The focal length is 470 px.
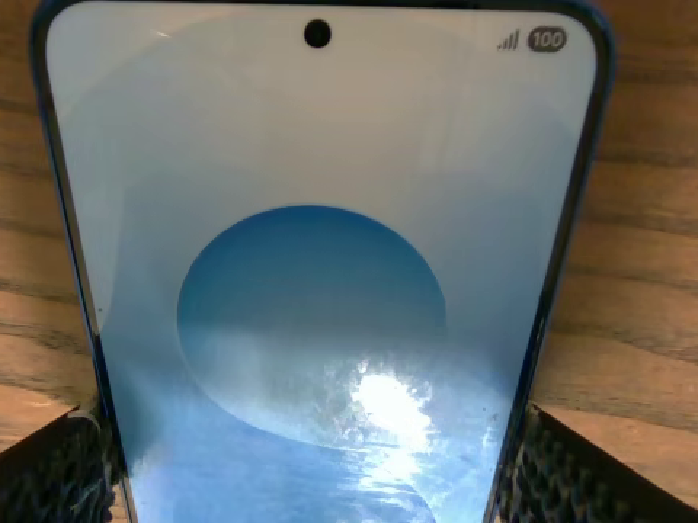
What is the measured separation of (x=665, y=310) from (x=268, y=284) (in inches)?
2.84

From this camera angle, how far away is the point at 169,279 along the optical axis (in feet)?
0.237

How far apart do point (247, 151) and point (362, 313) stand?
0.030m

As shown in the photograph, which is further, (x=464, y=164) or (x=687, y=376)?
(x=687, y=376)

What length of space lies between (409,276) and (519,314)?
0.063 feet

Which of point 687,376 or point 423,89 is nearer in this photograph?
point 423,89

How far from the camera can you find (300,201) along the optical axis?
6.7 centimetres

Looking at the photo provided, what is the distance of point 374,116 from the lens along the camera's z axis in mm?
62

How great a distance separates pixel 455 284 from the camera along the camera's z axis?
0.074 m

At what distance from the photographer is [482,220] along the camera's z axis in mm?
69

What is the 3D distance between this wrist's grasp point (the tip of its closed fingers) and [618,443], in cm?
6.5

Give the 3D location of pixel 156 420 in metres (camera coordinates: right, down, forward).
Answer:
(-0.036, 0.029, 0.085)

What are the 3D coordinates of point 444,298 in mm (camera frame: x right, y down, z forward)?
(15, 6, 75)

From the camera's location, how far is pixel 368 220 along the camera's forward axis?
69 mm

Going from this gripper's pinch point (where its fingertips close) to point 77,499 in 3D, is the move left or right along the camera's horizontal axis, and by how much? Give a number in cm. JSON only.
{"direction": "left", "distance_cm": 4.1}

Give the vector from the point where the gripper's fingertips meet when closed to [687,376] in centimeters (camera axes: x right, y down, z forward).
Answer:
(7.3, -1.1, 0.1)

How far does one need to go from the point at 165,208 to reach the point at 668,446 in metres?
0.111

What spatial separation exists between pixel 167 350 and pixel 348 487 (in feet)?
0.146

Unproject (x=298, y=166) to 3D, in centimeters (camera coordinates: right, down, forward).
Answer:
(-0.7, -1.3, 6.5)

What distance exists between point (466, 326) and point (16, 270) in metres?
0.078

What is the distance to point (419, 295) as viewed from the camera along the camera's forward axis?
0.244 feet

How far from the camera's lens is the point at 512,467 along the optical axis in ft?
0.301

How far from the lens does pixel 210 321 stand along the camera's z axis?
76 millimetres

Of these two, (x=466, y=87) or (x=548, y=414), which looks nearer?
(x=466, y=87)
